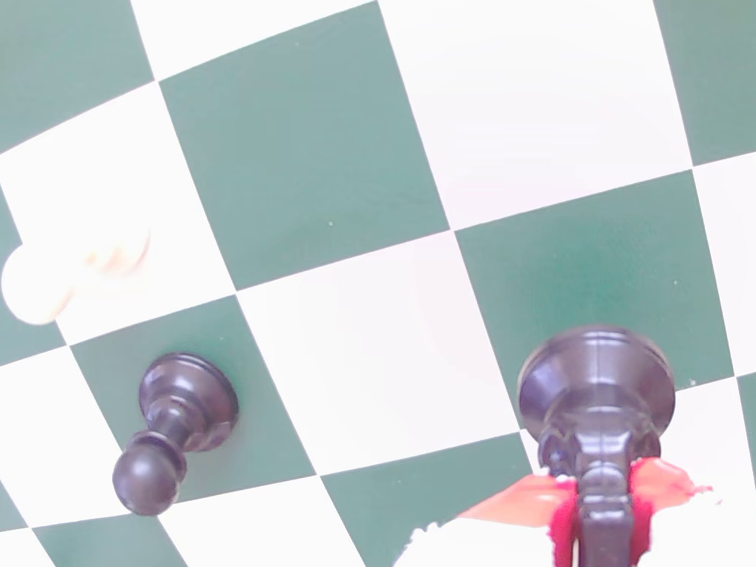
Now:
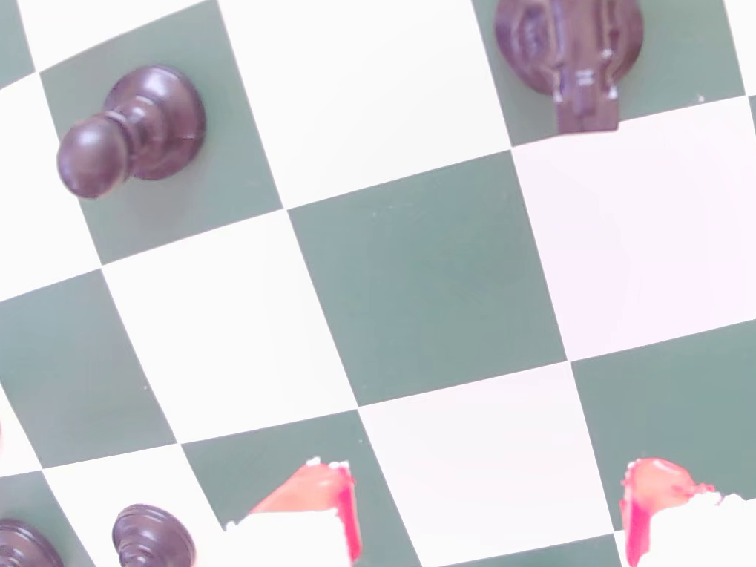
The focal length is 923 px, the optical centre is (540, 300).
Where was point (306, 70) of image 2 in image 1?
[328, 365]
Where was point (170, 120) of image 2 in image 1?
[205, 411]
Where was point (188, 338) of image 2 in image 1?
[239, 564]
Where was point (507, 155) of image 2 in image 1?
[517, 434]
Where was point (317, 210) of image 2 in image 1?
[348, 478]
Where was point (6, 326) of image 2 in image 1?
[67, 541]
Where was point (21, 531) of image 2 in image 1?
out of view
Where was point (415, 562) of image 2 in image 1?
out of view
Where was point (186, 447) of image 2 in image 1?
out of view
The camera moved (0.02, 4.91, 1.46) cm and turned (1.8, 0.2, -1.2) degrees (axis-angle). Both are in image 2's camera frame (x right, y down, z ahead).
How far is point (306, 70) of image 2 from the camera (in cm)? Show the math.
Same point in image 1: (328, 365)
Lens distortion: too large to triangulate
Depth by eye: about 13.1 cm
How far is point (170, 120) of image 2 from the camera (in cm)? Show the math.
Same point in image 1: (205, 411)
Lens distortion: too large to triangulate
Depth by eye: about 12.7 cm
